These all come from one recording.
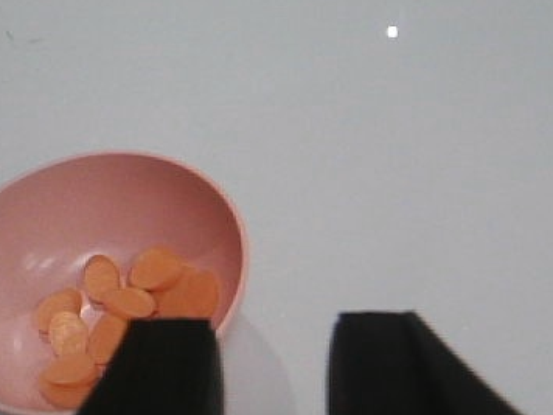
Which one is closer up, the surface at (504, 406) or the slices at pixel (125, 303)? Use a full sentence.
Of the slices at pixel (125, 303) and the surface at (504, 406), the one nearer the lens is the surface at (504, 406).

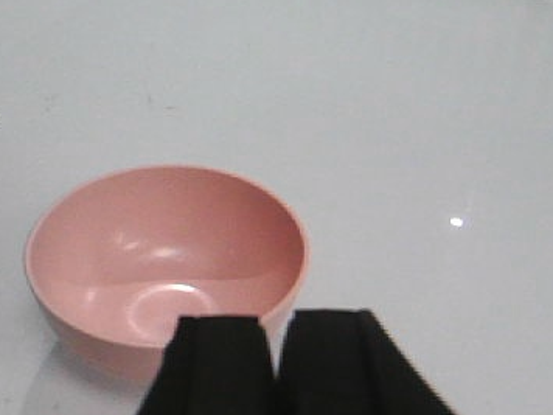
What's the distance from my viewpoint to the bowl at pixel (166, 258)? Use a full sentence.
The bowl at pixel (166, 258) appears at a camera distance of 17 inches.

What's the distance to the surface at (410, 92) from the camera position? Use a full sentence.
The distance from the camera to the surface at (410, 92) is 25 inches.

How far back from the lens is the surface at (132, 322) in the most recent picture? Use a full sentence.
Along the camera's viewing axis, the surface at (132, 322) in the most recent picture is 16 inches out.

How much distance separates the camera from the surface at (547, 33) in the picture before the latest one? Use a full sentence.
From where the picture was taken, the surface at (547, 33) in the picture before the latest one is about 20 inches away.

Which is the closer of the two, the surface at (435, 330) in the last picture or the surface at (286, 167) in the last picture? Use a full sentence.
Of the surface at (435, 330) in the last picture and the surface at (286, 167) in the last picture, nearest the camera position is the surface at (435, 330) in the last picture.

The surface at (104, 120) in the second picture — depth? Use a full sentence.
From where the picture was taken, the surface at (104, 120) in the second picture is about 22 inches away.

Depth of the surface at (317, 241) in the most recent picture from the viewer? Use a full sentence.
The surface at (317, 241) in the most recent picture appears at a camera distance of 19 inches.

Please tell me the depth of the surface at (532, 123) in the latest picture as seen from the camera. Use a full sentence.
From where the picture was taken, the surface at (532, 123) in the latest picture is about 24 inches away.

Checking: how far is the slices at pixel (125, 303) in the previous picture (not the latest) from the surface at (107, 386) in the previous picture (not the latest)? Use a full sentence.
The 3D distance between the slices at pixel (125, 303) in the previous picture (not the latest) and the surface at (107, 386) in the previous picture (not the latest) comes to 11 inches.

